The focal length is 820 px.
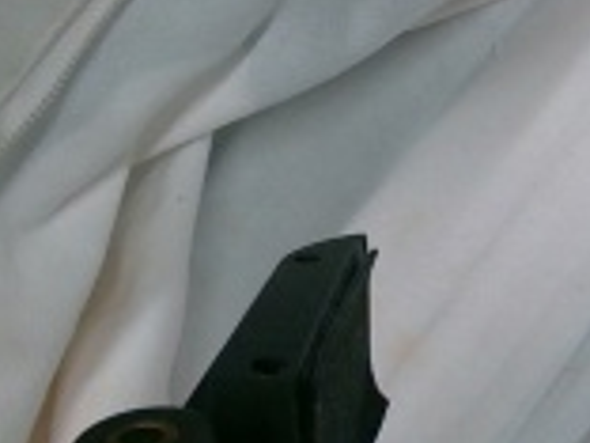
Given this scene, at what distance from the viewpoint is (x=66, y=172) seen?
19.5 centimetres

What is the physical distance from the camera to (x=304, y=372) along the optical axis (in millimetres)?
82

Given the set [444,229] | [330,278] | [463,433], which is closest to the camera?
[330,278]

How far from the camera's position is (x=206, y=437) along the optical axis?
0.077 m

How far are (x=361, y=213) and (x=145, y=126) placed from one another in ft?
0.192

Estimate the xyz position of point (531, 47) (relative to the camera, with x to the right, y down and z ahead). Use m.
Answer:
(0.066, -0.049, 0.226)

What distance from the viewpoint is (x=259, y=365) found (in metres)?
0.083

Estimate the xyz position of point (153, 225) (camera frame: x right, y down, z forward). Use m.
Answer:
(-0.033, 0.001, 0.213)

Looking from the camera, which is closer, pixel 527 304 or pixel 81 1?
pixel 81 1

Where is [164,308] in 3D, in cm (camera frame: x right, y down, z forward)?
(-2.9, 2.1, 20.2)

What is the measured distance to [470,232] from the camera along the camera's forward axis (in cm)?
21.2

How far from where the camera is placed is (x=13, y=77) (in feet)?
0.558

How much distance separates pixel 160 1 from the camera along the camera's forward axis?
185mm

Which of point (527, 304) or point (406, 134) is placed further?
point (406, 134)

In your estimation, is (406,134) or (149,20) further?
(406,134)

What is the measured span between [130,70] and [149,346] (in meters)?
0.061

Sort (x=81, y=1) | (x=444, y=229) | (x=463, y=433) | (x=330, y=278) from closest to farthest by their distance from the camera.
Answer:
(x=330, y=278)
(x=81, y=1)
(x=463, y=433)
(x=444, y=229)

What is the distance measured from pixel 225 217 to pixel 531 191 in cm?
8.3

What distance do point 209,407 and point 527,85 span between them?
167 millimetres

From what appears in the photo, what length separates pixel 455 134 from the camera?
0.735 ft

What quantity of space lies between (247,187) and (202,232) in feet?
0.057

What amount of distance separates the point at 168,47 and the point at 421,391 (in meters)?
0.098

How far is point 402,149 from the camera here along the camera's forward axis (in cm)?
22.7
